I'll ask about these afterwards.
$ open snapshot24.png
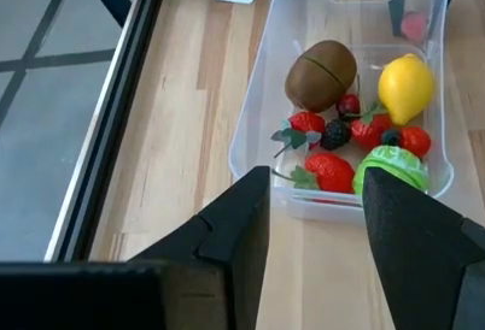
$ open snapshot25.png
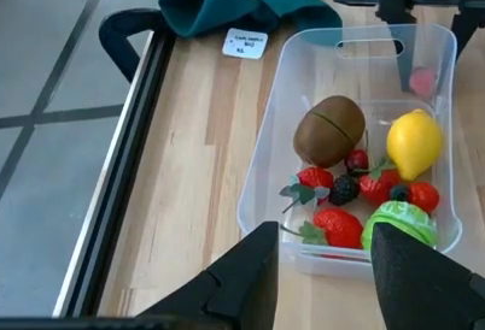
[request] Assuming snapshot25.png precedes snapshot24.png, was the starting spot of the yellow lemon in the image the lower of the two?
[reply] yes
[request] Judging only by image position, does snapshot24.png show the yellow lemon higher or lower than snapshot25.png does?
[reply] higher
